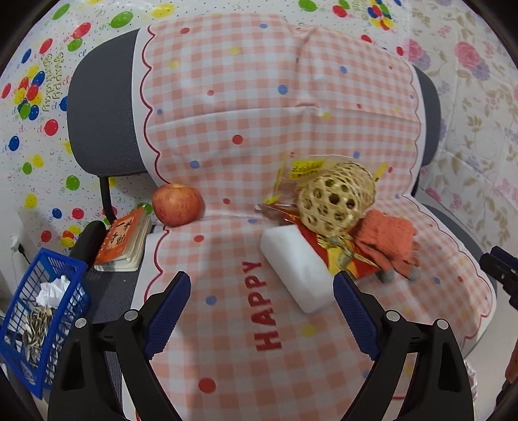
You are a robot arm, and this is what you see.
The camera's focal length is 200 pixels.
Is the white foam block at (295,278) the wrong answer to 'which is more to the left in this image, the white foam block at (295,278) or the apple?'
[A] yes
[B] no

A

If motion from the white foam block at (295,278)'s position to the orange notebook's position continued one more equal step, would it end up to the left or right of the orange notebook?
[A] left
[B] right

A

Is it false that the apple sits right of the photo's centre?
[A] no
[B] yes

B

If y coordinates were measured upward from the bottom edge of the photo, which of the white foam block at (295,278) or the apple would have the larger y?
[A] the apple
[B] the white foam block

A

Pulled directly away from the camera, would the apple lead the way ahead of the white foam block at (295,278)?
[A] yes
[B] no

A

